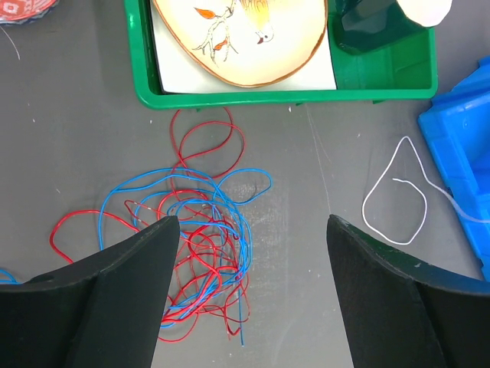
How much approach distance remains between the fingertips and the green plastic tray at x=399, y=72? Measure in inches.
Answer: 12.3
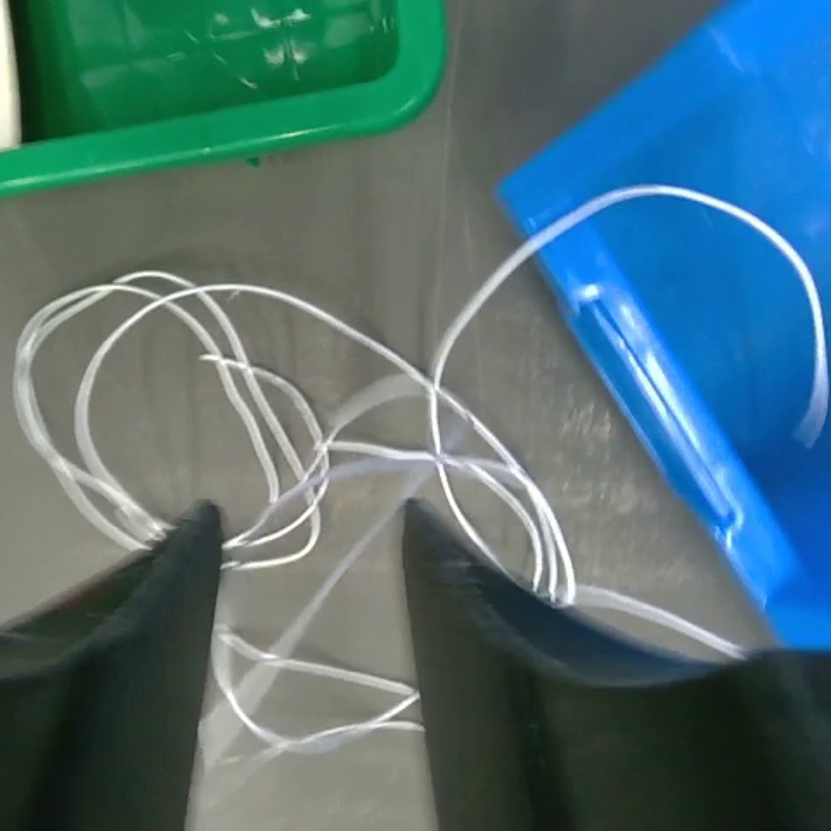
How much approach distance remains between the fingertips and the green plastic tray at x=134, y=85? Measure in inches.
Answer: 6.3
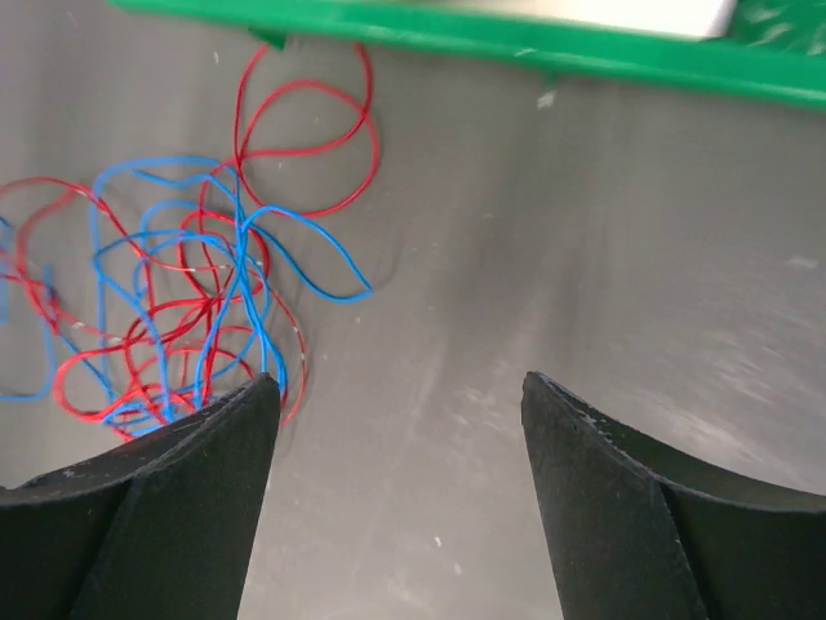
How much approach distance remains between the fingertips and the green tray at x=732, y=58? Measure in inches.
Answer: 2.1
